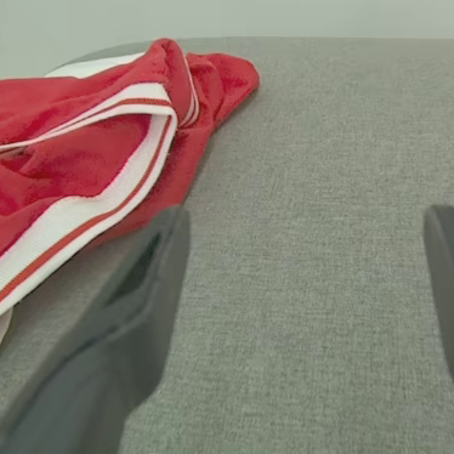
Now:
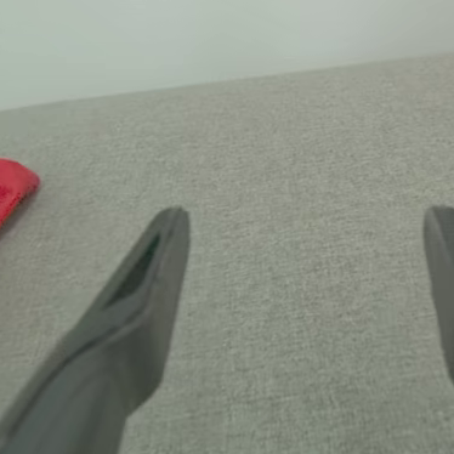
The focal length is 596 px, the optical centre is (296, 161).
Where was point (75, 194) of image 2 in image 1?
[287, 97]
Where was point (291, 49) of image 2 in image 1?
[449, 24]
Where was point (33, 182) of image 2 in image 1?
[257, 83]
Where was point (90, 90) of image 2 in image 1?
[265, 36]
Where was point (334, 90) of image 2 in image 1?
out of view
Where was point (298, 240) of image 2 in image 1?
out of view
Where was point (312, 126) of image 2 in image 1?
out of view
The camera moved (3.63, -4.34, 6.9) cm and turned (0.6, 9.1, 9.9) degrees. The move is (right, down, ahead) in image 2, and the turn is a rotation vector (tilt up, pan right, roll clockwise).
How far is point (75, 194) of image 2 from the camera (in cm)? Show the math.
Same point in image 1: (287, 97)
Lens distortion: small
Corrected for the turn = (287, 97) rotated by (-0.6, -9.1, -9.9) degrees = (181, 113)
Disparity in x = 181 − 75 = 106 px
Pixels from centre = 181 − 296 = -115 px
Depth = (focal length × move right − pixels from centre × move ahead) / disparity = (596 × 3.63 − (-115) × 6.9) / 106 = (2163.48 − (-793.5)) / 106 = 2956.98 / 106 = 27.9 cm
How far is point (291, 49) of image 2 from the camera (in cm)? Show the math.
Same point in image 1: (449, 24)
Lens distortion: small
Corrected for the turn = (449, 24) rotated by (-0.6, -9.1, -9.9) degrees = (327, 18)
Disparity in x = 327 − 291 = 36 px
Pixels from centre = 327 − 296 = 31 px
Depth = (focal length × move right − pixels from centre × move ahead) / disparity = (596 × 3.63 − 31 × 6.9) / 36 = (2163.48 − 213.9) / 36 = 1949.58 / 36 = 54.2 cm
